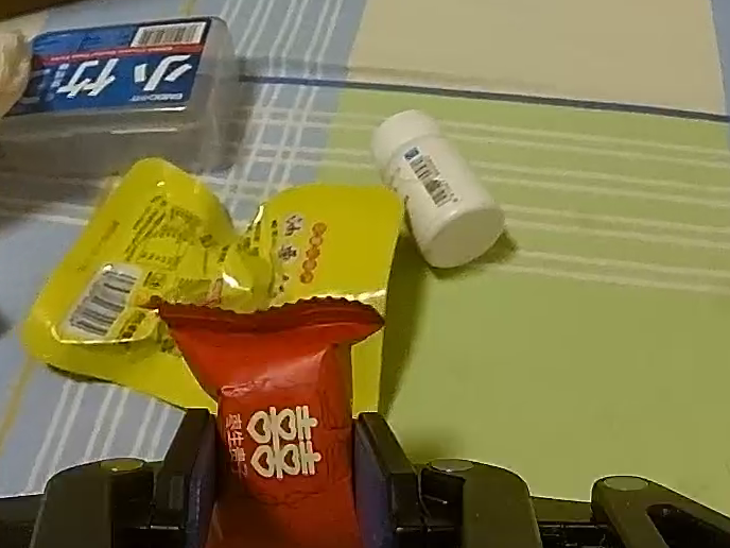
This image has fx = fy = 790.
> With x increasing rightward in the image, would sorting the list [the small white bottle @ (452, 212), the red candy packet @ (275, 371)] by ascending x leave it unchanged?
No
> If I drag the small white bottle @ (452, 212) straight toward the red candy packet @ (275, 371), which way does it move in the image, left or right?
Left
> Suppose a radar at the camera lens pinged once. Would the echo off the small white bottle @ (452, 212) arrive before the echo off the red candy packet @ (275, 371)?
No
